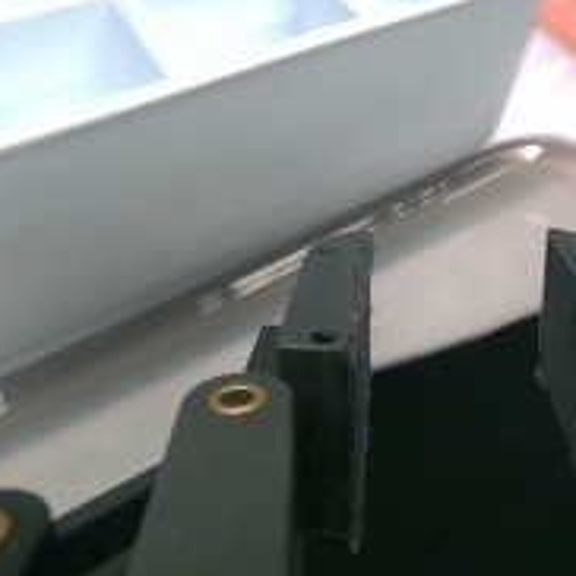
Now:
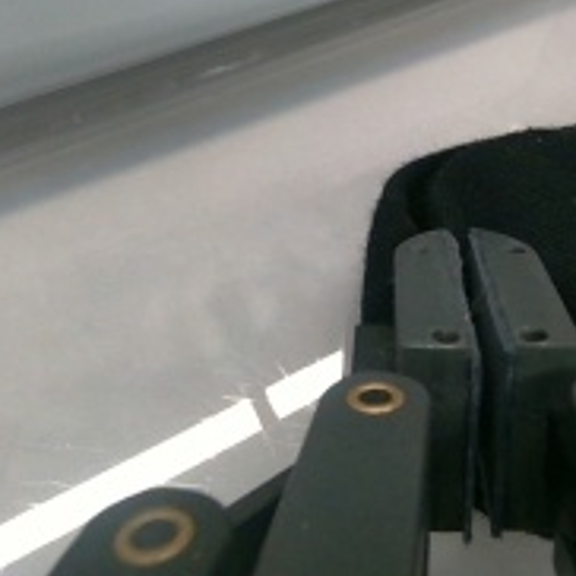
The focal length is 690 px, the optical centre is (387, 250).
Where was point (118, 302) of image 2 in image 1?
hidden
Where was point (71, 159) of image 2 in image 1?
[59, 410]
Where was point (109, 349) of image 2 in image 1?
hidden
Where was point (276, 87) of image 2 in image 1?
[222, 329]
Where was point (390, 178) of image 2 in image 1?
hidden
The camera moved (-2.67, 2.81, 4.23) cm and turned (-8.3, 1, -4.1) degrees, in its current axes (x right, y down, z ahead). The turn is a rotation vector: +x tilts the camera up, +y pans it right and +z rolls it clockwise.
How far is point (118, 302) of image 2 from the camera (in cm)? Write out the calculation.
Same point in image 1: hidden, so can't triangulate
Depth: about 12.8 cm
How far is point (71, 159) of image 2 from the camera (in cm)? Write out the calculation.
Same point in image 1: (59, 410)
Lens distortion: small
Corrected for the turn = (59, 410) rotated by (8.3, -1, 4.1) degrees = (44, 285)
Parallax in y = 285 - 159 = 126 px
Pixels from centre = 285 - 250 = 35 px
Depth = (focal length * move down - pixels from centre * move ahead) / parallax = (690 * 2.81 - 35 * 4.23) / 126 = (1938.9 - 148.05) / 126 = 1790.85 / 126 = 14.2 cm
